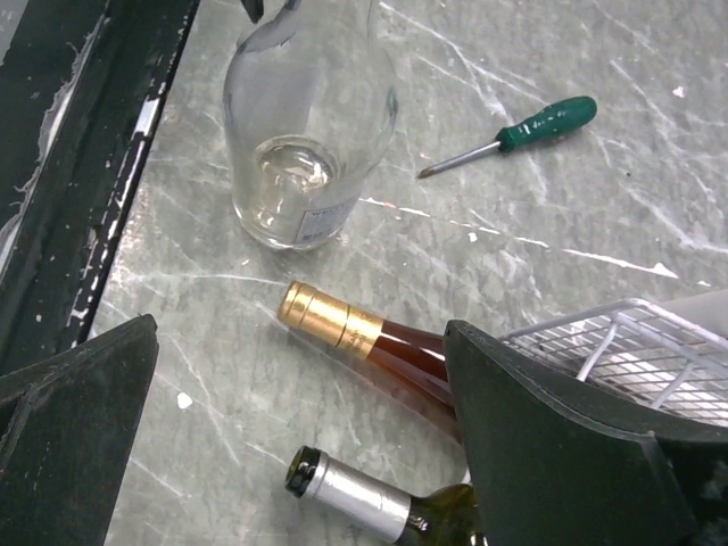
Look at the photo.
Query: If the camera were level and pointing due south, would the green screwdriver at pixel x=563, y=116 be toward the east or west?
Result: west
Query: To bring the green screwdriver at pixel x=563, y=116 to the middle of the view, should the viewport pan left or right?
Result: right
